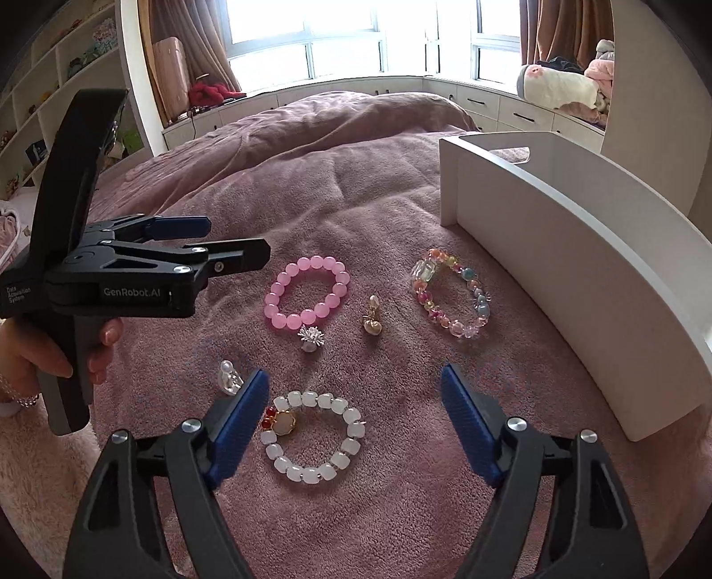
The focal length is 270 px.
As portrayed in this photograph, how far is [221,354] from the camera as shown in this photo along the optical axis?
193mm

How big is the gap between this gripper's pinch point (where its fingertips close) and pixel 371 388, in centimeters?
4.7

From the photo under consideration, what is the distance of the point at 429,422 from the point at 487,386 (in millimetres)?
45

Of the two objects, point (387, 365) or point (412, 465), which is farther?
point (387, 365)

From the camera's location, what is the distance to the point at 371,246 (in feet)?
0.827

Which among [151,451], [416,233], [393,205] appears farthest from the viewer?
[393,205]

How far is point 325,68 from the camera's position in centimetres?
171.6

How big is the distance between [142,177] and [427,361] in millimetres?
1019

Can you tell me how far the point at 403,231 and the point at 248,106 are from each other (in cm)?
160.3

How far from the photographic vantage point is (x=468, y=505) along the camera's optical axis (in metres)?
0.108

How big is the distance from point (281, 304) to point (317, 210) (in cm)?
12.7

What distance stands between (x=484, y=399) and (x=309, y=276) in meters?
0.187

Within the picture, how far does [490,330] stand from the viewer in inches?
7.27

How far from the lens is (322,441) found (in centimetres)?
14.9

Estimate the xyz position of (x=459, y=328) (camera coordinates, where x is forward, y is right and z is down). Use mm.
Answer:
(181, 73, 22)

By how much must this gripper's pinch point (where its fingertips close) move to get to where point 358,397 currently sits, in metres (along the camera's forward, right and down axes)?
(0.038, 0.001, 0.028)

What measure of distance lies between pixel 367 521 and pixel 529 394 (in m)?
0.127

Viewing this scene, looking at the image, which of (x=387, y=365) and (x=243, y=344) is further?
(x=243, y=344)

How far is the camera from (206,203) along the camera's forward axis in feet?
1.025

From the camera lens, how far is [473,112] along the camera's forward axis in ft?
4.255

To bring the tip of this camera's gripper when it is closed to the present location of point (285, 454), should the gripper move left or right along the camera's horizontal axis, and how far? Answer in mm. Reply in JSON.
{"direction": "left", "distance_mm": 44}

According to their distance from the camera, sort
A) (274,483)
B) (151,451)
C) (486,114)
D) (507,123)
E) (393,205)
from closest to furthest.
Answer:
1. (151,451)
2. (274,483)
3. (393,205)
4. (507,123)
5. (486,114)

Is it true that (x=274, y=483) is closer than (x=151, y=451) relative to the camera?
No

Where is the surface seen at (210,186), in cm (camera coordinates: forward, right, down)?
(34.2, -21.7, -16.3)

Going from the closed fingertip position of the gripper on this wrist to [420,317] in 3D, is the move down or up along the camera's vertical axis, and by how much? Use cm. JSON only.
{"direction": "up", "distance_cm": 2.0}

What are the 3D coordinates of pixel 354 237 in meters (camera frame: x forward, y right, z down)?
(0.264, -0.001, -0.058)

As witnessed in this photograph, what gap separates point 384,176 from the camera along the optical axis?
0.332 metres
